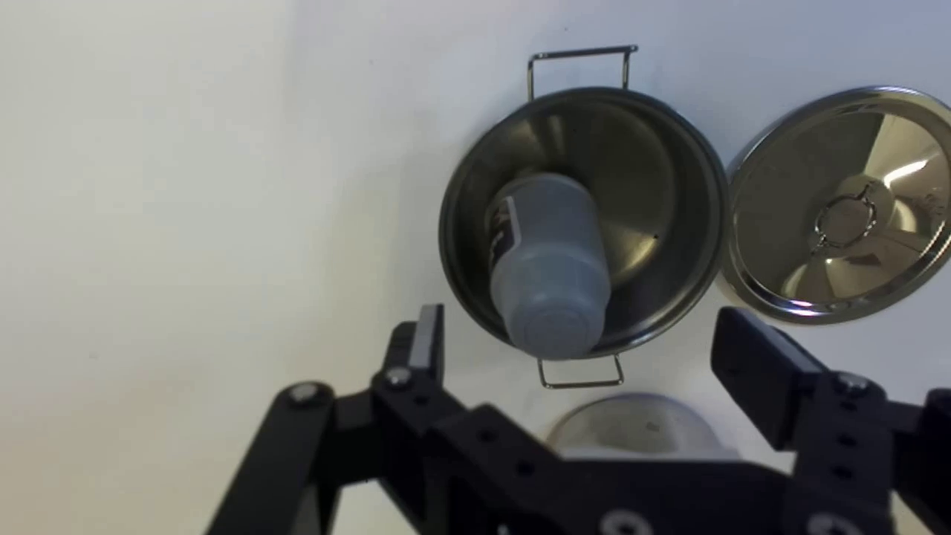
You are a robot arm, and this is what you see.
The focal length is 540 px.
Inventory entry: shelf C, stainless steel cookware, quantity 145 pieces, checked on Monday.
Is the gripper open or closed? Open
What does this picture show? A grey bottle-like container lies inside a metal pot on a white surface, with a shiny metal lid beside it and a black gripper in the foreground.
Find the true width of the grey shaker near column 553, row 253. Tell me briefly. Somewhere near 3.9 cm.
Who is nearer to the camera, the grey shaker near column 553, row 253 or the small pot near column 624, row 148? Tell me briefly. Closer: the grey shaker
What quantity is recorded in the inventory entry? 145 pieces
